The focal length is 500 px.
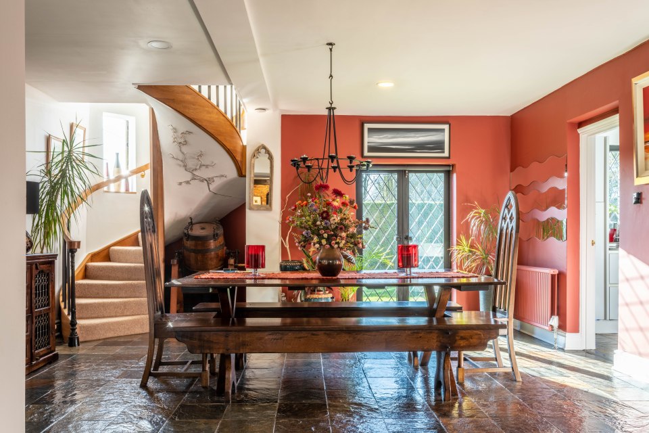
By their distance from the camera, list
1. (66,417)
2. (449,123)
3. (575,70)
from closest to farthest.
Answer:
(66,417) < (575,70) < (449,123)

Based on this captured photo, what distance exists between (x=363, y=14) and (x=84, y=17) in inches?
72.2

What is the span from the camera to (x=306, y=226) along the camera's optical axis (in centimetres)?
338

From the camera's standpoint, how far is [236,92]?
505 centimetres

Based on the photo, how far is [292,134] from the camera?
236 inches

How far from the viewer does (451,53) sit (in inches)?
156

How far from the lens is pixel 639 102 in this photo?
3.70 m

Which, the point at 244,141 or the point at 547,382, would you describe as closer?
the point at 547,382

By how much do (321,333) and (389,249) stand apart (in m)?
3.35

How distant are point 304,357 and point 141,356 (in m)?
1.39

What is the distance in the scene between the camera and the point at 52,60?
13.5ft

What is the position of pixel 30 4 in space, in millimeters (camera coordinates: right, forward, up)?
(-1796, 3037, 1293)

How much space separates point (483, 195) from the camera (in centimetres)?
605

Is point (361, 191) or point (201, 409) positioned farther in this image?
point (361, 191)

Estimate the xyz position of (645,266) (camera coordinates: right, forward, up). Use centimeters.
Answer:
(235, 364, -36)

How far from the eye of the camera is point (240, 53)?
12.7 ft

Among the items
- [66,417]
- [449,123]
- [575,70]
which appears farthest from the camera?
[449,123]

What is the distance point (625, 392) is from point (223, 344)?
8.69 ft

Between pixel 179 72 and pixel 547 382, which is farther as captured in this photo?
pixel 179 72

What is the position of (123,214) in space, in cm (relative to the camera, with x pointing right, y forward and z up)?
(-278, 688, 2)

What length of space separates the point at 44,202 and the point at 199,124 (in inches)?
66.8

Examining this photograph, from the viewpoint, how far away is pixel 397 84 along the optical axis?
4.79 meters

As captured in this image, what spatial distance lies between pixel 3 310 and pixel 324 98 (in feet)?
14.3
